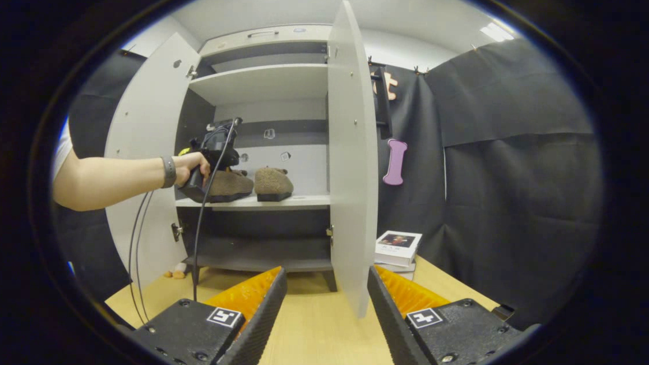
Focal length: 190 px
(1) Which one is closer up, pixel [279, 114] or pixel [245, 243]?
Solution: Pixel [245, 243].
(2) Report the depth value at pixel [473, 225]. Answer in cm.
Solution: 72.4 centimetres.
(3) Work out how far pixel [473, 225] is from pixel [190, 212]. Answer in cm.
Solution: 127.5 centimetres.
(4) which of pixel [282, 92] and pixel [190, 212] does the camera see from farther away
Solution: Pixel [282, 92].
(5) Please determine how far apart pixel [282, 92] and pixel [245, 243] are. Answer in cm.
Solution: 64.9 centimetres.
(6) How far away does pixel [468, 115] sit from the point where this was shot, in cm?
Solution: 70.7 centimetres.
